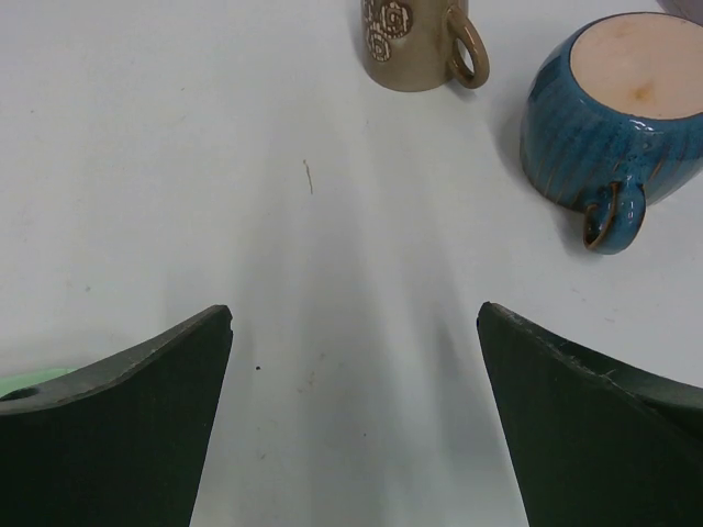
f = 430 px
Q1. When swapping the brown patterned mug at column 417, row 44 and the blue ribbed mug at column 610, row 115, which object travels toward the left of the frame: the blue ribbed mug at column 610, row 115 or the brown patterned mug at column 417, row 44?
(1) the blue ribbed mug
(2) the brown patterned mug
A1. (1)

Q2. Sweeping across the picture rightward, which of the blue ribbed mug at column 610, row 115 or the brown patterned mug at column 417, row 44 gets touched first?
(1) the brown patterned mug
(2) the blue ribbed mug
A2. (1)

